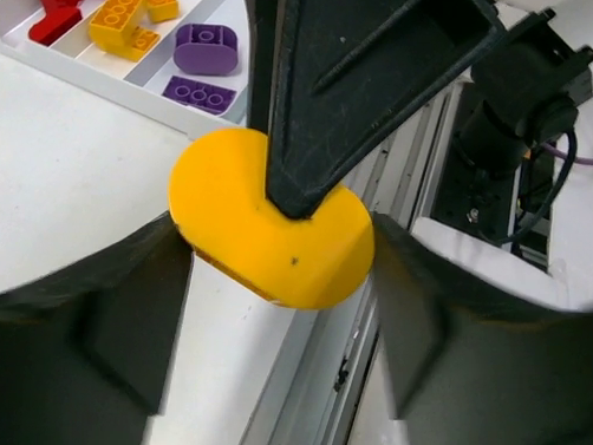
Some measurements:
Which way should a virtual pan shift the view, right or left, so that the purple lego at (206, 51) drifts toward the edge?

right

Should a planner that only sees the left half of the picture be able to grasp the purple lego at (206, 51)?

yes

